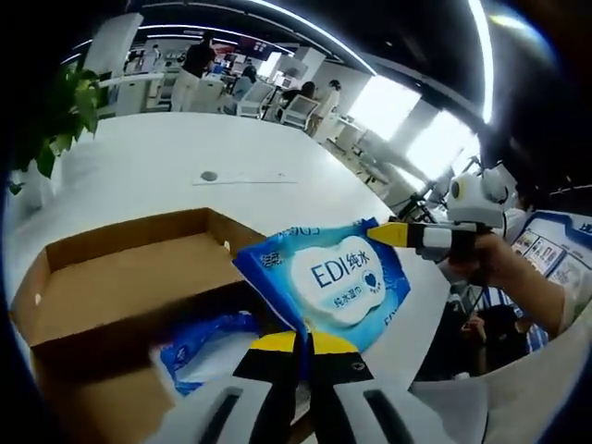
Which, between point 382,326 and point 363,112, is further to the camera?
point 363,112

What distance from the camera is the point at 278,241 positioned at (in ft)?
0.457

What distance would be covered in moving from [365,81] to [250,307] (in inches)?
226.32

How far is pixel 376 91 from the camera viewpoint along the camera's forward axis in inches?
141.64

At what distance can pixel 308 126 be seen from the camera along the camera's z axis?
307.8 centimetres

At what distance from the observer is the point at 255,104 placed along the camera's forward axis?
6.731ft

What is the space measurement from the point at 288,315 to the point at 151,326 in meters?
0.133

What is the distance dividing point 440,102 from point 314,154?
4.514 meters

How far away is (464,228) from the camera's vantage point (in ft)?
0.513

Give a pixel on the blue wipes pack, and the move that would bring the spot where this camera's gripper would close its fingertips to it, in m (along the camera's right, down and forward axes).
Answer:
(326, 282), offset (0.018, -0.020, 0.020)

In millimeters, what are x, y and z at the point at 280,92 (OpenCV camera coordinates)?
(-426, -2577, 2599)

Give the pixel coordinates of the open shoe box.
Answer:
(112, 277)

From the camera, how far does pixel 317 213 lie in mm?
486

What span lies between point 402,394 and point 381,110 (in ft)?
17.149

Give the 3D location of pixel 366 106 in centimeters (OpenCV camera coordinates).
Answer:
(154.5, -341.4, 387.7)

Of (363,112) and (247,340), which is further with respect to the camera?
(363,112)

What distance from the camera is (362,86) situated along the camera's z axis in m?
3.753

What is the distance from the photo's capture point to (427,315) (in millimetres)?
424

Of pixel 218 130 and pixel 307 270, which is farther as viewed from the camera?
pixel 218 130
